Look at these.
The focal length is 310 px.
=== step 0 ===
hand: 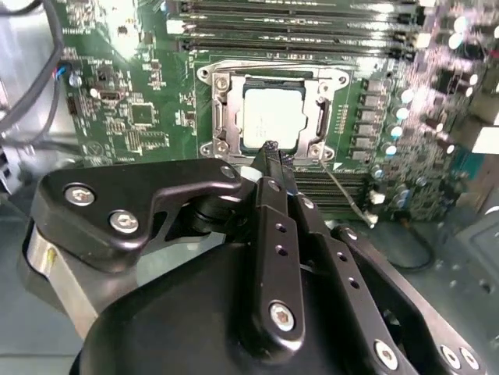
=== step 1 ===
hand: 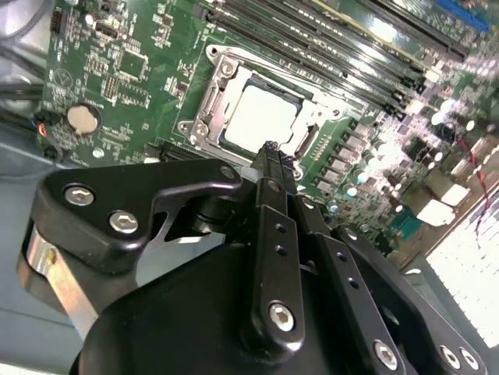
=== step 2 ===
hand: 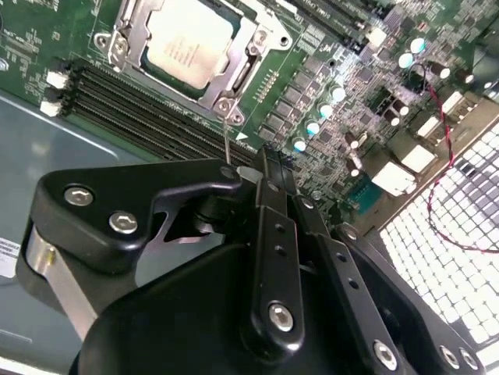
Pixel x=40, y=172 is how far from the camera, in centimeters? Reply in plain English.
Its depth is about 17.3 centimetres.
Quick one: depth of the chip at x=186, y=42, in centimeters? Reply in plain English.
17.6 centimetres from the camera.
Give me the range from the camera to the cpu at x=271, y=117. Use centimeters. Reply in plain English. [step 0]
Around 21.5 centimetres.
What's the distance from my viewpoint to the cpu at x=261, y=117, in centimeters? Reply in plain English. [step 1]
Depth: 21.2 centimetres.
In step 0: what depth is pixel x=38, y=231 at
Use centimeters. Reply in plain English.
I'd say 7.1 centimetres.
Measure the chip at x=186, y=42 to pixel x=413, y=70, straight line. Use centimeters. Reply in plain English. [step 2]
Roughly 13.6 centimetres in a straight line.
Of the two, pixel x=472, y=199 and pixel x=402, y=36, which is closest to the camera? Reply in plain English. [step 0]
That would be pixel x=402, y=36.
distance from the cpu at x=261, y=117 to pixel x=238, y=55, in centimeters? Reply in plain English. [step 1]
The distance is about 4.2 centimetres.
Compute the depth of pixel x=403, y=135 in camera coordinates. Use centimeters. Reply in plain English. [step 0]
Roughly 23.2 centimetres.
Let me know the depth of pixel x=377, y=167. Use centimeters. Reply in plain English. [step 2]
That's 19.9 centimetres.
